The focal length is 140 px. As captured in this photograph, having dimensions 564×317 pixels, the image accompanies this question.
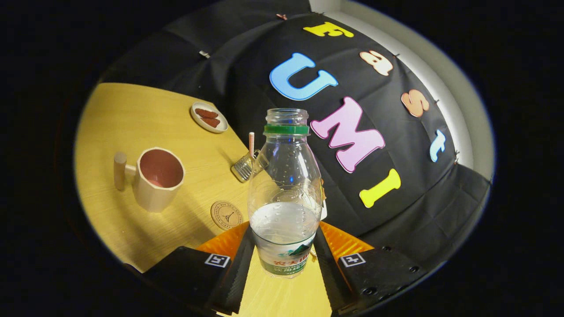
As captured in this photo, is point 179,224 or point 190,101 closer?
point 179,224

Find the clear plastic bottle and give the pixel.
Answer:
[285, 193]

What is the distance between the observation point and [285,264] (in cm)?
10.5

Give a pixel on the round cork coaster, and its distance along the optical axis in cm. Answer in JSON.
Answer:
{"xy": [226, 215], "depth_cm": 26.6}

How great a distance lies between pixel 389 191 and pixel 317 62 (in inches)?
36.30

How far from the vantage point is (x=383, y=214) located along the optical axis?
27.18 inches

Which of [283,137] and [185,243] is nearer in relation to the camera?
[283,137]

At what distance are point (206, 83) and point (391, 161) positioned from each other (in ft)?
4.031

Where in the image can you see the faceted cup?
(156,178)

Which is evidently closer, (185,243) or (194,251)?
(194,251)

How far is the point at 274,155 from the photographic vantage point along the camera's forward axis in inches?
3.72

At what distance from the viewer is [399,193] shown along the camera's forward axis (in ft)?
2.131

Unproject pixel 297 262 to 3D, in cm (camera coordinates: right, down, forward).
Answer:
(1.1, 10.8, 10.8)

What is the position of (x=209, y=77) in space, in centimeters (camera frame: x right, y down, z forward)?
(-49.5, -64.5, 67.3)

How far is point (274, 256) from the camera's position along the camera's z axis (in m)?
0.103

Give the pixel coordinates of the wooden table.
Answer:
(132, 114)

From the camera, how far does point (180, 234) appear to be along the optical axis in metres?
0.161

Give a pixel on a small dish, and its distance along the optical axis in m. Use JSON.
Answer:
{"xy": [209, 117], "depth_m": 0.561}

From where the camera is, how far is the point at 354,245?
0.274 ft

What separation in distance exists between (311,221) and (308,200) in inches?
0.81

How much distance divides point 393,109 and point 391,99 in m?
0.068

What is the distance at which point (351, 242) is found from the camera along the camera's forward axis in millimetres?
89
